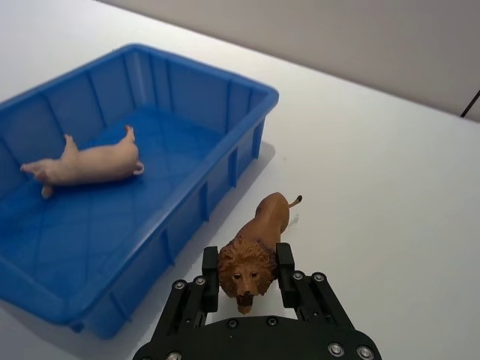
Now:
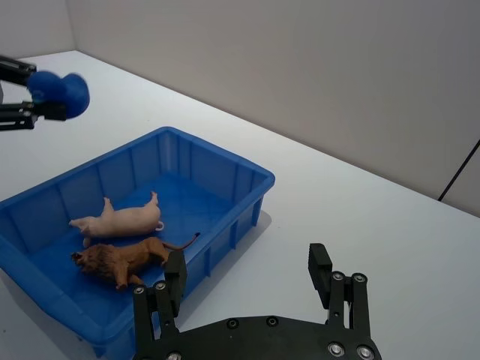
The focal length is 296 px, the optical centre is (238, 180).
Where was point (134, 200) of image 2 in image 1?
[105, 140]
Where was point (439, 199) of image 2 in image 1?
[462, 115]
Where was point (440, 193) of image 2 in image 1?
[463, 108]
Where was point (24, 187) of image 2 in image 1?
out of view
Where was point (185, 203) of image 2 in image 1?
[169, 139]
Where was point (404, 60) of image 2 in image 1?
out of view
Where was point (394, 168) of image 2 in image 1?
[409, 84]
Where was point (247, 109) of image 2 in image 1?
[232, 29]
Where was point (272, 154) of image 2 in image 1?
[266, 78]
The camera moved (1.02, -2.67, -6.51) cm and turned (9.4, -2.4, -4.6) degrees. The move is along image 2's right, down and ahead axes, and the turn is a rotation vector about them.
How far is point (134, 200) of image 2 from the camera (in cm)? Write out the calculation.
Match in image 1: (105, 140)
Lens distortion: small
Corrected for the turn = (105, 140) rotated by (-9.4, 2.4, 4.6) degrees = (123, 179)
Disparity in y = 179 − 200 = -21 px
Pixels from centre = 179 − 180 = -1 px
Depth = (focal length × move down − pixels from centre × move ahead) / disparity = (296 × (-2.67) − (-1) × (-6.51)) / (-21) = (-790.32 − 6.51) / (-21) = -796.83 / (-21) = 37.9 cm
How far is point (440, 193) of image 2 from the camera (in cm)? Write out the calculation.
Match in image 1: (463, 108)
Lens distortion: small
Corrected for the turn = (463, 108) rotated by (-9.4, 2.4, 4.6) degrees = (481, 175)
Disparity in x = 481 − 440 = 41 px
Pixels from centre = 481 − 238 = 243 px
Depth = (focal length × move right − pixels from centre × move ahead) / disparity = (296 × 1.02 − 243 × (-6.51)) / 41 = (301.92 − (-1581.93)) / 41 = 1883.85 / 41 = 45.9 cm
